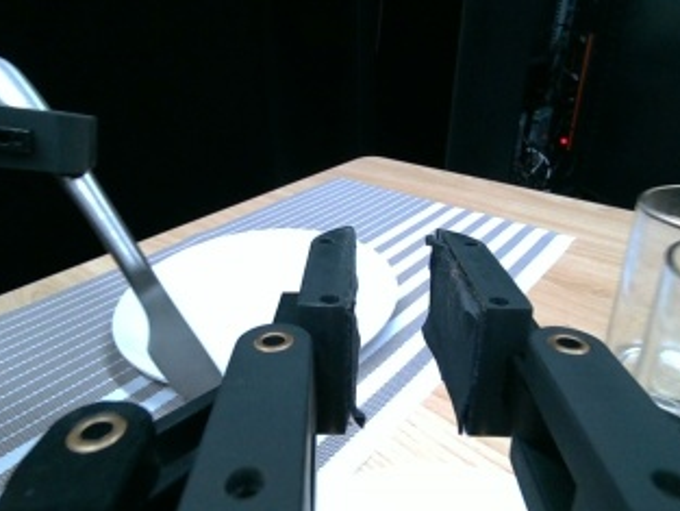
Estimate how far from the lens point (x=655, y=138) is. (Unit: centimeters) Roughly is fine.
It's 150 cm away.
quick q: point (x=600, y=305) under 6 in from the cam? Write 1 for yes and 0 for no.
0
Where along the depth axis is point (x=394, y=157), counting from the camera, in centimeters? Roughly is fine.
Looks like 157 cm.
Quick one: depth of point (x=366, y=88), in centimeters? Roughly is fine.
About 146 cm.
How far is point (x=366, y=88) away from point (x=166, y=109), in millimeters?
I get 611 mm.
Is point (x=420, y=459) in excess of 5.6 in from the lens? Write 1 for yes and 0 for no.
1
